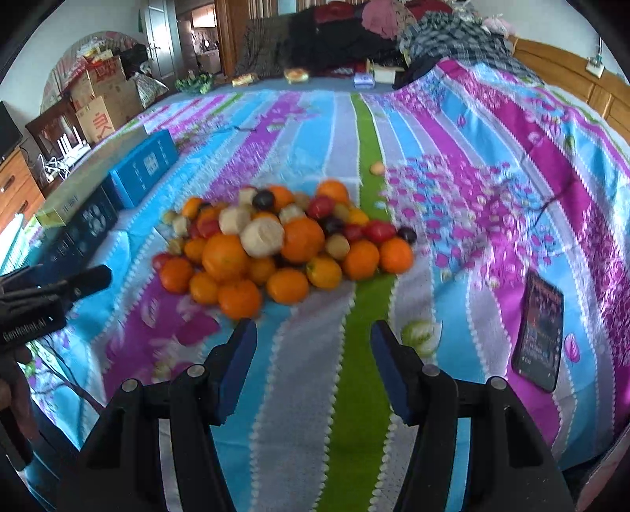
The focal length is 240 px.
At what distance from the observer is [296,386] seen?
0.572ft

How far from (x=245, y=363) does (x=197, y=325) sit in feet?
0.492

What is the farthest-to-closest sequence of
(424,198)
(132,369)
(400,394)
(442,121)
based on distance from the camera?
(442,121) > (424,198) > (132,369) > (400,394)

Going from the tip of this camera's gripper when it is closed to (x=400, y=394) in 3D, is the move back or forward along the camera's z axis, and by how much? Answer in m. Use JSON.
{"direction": "back", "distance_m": 0.060}

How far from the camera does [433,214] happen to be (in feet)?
1.016

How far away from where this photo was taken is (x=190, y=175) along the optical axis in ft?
1.258

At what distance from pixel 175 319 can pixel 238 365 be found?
177mm

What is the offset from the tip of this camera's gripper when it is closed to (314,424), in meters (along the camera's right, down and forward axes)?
(-0.001, 0.088, 0.025)

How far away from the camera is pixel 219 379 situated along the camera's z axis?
7.0 cm

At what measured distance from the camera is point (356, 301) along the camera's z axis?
0.757 ft

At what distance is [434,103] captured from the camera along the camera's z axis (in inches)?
23.63

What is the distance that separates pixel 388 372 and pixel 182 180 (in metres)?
0.439

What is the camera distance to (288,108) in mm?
598

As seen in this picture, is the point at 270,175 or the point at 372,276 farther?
the point at 270,175

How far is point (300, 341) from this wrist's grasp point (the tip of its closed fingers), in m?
0.082

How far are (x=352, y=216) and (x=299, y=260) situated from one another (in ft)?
0.279

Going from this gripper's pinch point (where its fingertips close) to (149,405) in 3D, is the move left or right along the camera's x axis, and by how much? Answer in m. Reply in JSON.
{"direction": "left", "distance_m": 0.056}

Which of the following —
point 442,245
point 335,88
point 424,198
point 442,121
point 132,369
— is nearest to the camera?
point 132,369

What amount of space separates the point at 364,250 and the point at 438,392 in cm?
17.8

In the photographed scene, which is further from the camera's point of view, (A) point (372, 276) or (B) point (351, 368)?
(A) point (372, 276)

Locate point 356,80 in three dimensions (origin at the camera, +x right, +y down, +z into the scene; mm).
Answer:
(175, -747, 782)

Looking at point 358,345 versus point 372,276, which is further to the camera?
point 372,276

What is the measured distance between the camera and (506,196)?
30.6 cm

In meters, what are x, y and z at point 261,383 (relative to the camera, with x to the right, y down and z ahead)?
(-0.043, 0.099, 0.176)

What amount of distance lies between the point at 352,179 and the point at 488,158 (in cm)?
35.1

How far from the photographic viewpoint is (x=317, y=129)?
0.491 m

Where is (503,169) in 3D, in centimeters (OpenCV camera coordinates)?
(39.4, -19.1, 36.0)
